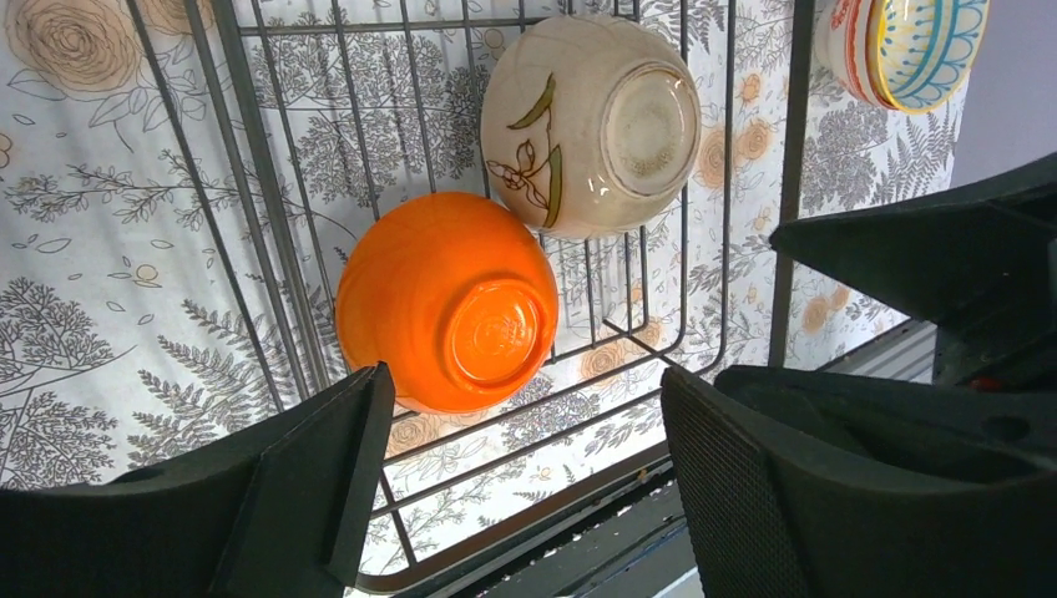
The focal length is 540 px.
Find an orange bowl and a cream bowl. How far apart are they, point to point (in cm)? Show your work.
Orange bowl: pixel (445, 308), depth ≈ 22.6 cm
Cream bowl: pixel (592, 105), depth ≈ 23.0 cm
Gap across the image ≈ 10.7 cm
Depth gap = 23.0 − 22.6 = 0.4 cm
Distance = √(gap across the image² + depth gap²) = √(10.7² + 0.4²) = 10.7 cm
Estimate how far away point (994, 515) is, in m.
0.044
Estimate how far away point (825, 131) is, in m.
0.453
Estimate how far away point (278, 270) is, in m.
0.262
